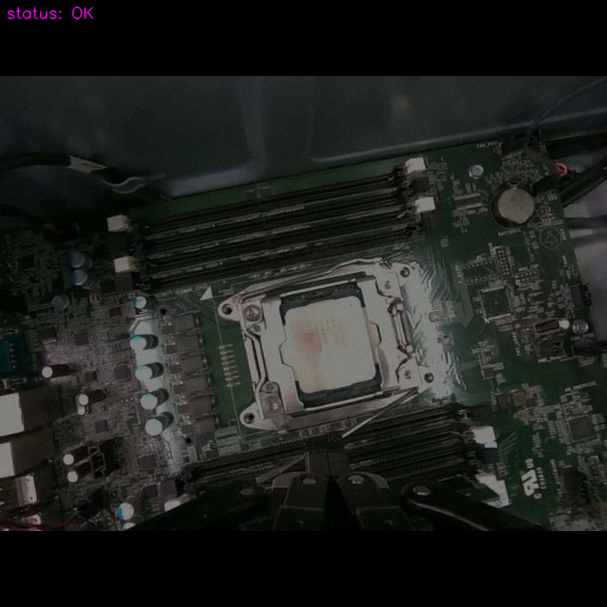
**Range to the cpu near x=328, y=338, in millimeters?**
186

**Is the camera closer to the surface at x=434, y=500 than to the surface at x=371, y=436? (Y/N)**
Y

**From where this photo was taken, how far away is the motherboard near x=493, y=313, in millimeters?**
199

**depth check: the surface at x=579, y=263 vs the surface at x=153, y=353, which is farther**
surface at x=579, y=263

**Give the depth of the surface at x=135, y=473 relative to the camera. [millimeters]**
185

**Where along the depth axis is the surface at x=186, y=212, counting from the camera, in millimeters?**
192

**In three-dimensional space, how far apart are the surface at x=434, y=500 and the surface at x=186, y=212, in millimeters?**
166

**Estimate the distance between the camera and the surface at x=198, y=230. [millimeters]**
193

